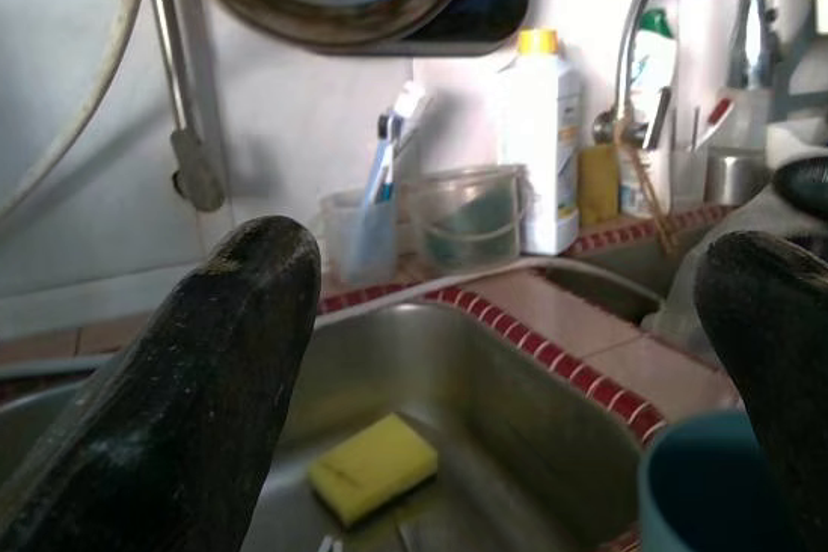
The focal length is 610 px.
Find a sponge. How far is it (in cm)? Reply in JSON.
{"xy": [386, 459], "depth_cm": 51.6}
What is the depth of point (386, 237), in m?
0.557
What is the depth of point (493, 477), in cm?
49.4
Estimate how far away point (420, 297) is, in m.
0.546
